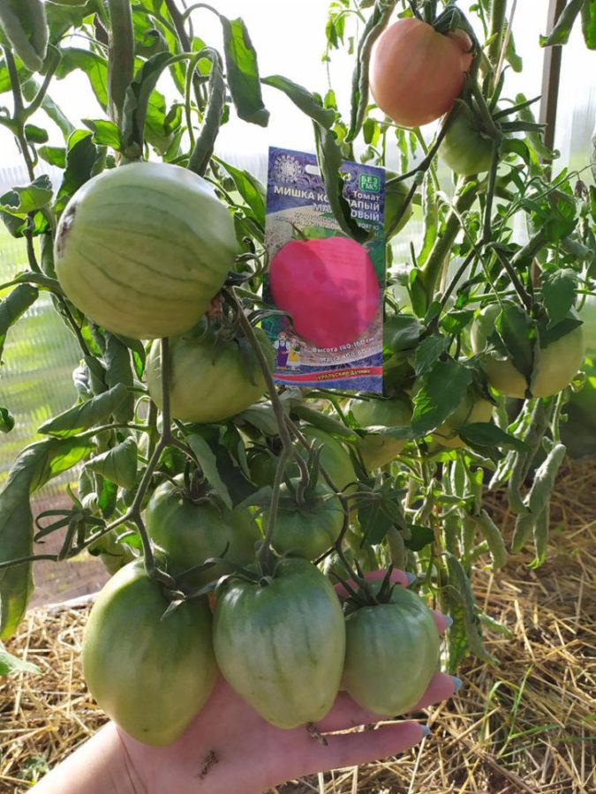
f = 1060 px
Query: Does the camera see the large green tomato @ (148, 656) from a shorter distance than the seed packet @ (323, 277)? Yes or no?
Result: Yes.
Query: how far away is point (366, 273) from the camera in this shot
In m, please.
Result: 0.651
Query: I want to know how far point (399, 369) is from the camera. In m, please.
Result: 0.735
Query: Check: point (412, 59) nearer than 1.7 m to camera? Yes or no?
Result: Yes.
Query: What distance is there between the large green tomato @ (148, 656) and the seed packet @ (323, 277) (m)?
Result: 0.242
Query: Is point (68, 265) less than 0.2 m from the camera? Yes or no?
Result: No.
